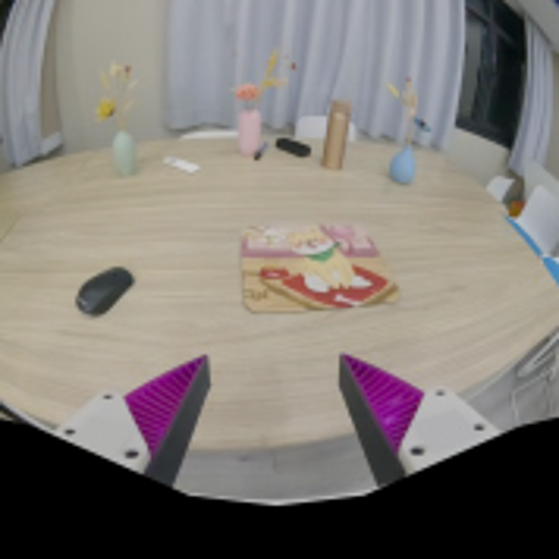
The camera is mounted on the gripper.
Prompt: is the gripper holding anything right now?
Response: No, nothing between the jaws

Prompt: Where along the depth axis is the point at (406, 120), counting from the camera in mm? Number only.
Response: 1241

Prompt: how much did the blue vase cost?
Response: Can't tell from a photo

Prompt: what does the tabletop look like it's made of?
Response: Light wood or wood-look laminate

Prompt: which is deeper the mouse seen at (105, 290) or the worktop seen at (208, 205)
Response: worktop

